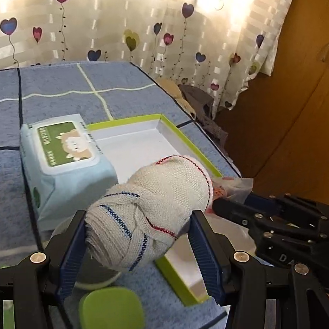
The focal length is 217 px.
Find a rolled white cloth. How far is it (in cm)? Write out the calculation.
Pixel: (156, 209)
Edge pixels: (123, 182), (174, 242)
Span in the image = √((174 − 123)² + (242 − 182)²) = 79 px
Actual span ≈ 4.1 cm
Distance = focal length × actual span / span in the image = 217 × 4.1 / 79 = 11.3 cm
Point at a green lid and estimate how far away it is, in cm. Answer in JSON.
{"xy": [112, 314], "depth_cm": 13.5}
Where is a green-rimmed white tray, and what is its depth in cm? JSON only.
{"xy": [163, 125], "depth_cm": 39.2}
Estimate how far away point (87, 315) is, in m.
0.131
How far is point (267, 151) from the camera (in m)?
0.922
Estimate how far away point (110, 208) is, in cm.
10.3
